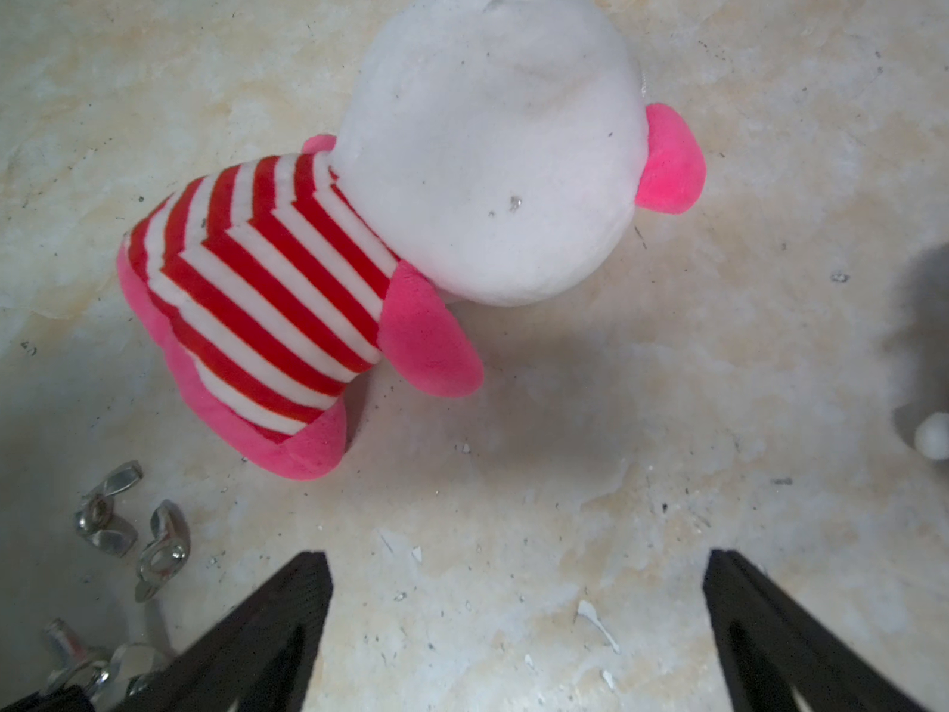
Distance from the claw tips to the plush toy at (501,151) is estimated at 103 millimetres.
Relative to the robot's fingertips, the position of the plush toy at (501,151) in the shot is higher.
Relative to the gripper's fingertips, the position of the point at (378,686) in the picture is lower.
